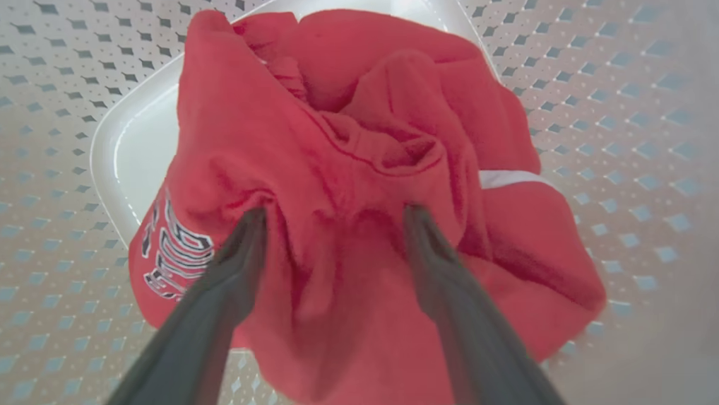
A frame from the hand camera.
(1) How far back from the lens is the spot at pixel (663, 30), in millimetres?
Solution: It's about 129 mm away.
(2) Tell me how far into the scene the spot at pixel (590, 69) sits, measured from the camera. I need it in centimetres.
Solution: I'd say 16.6 cm.
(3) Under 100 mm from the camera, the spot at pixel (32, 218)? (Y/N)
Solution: N
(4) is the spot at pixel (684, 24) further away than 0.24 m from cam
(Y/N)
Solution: N
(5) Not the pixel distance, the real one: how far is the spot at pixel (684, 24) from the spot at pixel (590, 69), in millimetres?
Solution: I'd say 45 mm.
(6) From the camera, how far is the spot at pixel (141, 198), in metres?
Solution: Depth: 0.217 m.
